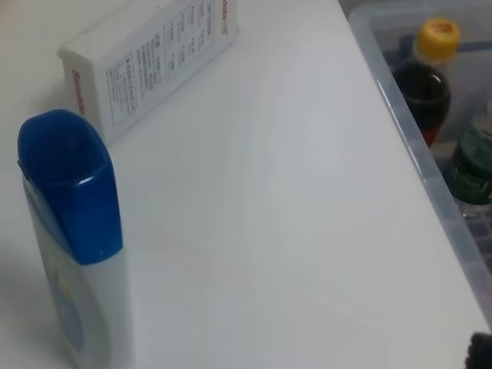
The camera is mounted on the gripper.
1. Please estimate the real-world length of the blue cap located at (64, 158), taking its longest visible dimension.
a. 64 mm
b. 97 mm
a
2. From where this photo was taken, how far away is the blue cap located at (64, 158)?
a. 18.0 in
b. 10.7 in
b
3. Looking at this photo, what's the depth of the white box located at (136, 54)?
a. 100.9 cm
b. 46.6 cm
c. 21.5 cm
b
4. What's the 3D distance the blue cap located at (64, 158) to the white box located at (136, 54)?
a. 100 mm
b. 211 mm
b
